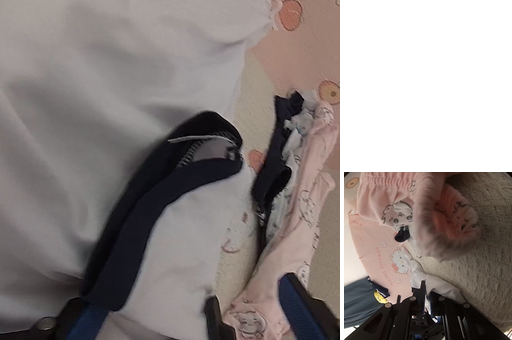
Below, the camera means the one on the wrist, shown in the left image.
### I'd like the distance from the camera to the spot at (260, 172). Give it in centimeters.
24.6 cm

### Looking at this photo, what's the depth of the white shirt near (42, 117) (centimeters)?
8.4 cm

### camera to the spot at (226, 127) distance pls
Give it in centimeters.
12.6 cm

### Between the spot at (250, 269) and the spot at (80, 258), which is nearer the lens?
the spot at (80, 258)

### Which of these two is further from the camera: the spot at (105, 216), the spot at (97, 305)?
the spot at (105, 216)

### For this image, determine the depth of the spot at (101, 318). Give it in centimeters.
8.4 cm

